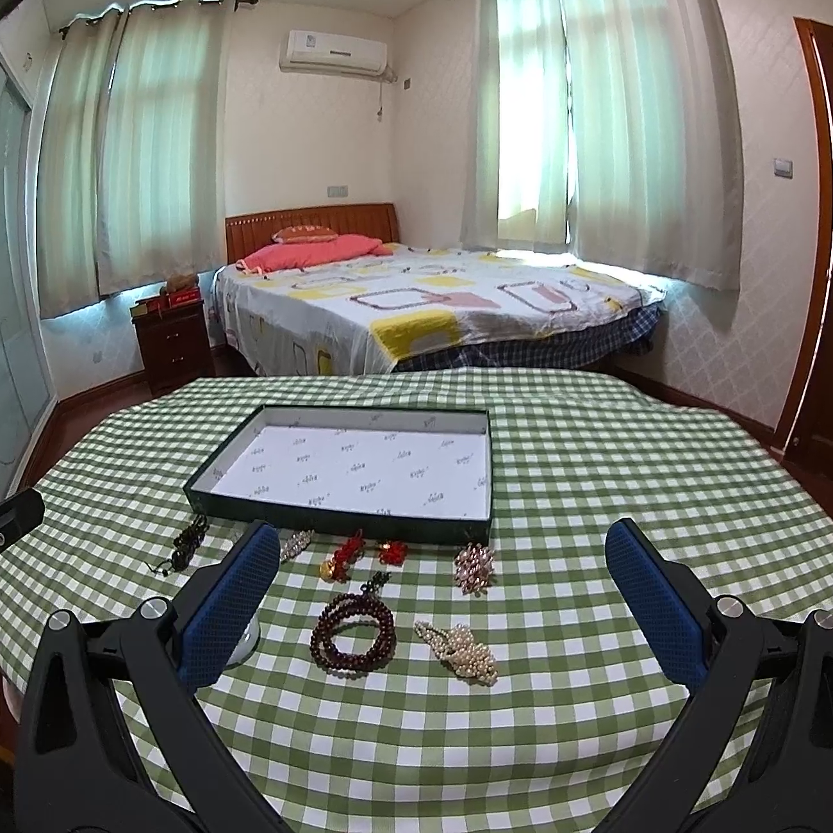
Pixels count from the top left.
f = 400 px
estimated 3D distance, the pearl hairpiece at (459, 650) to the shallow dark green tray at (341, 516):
16.3 cm.
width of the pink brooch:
3.5 cm.
